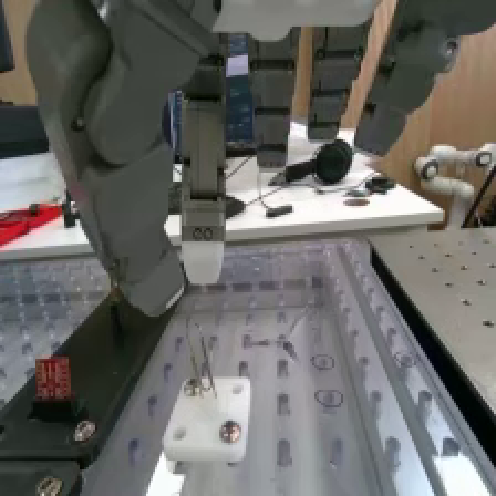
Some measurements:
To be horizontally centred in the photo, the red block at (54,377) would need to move right.
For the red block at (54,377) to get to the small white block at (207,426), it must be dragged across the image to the right.
